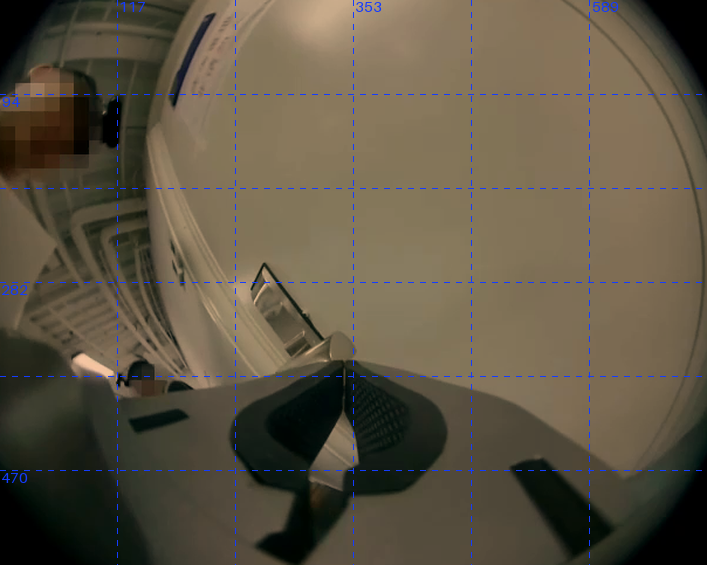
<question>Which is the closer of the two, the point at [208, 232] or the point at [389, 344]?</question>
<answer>The point at [389, 344], it seems.</answer>
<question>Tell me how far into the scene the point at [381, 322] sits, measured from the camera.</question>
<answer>168 millimetres from the camera.</answer>
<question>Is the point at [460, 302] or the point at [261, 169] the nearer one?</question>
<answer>Looks like the point at [460, 302].</answer>
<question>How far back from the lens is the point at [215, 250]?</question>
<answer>Approximately 281 millimetres.</answer>
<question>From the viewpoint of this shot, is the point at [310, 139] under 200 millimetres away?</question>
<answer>Yes.</answer>
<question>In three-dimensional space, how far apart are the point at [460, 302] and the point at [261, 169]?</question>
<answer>It's about 241 millimetres.</answer>
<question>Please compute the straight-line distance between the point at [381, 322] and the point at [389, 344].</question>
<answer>27 millimetres or so.</answer>
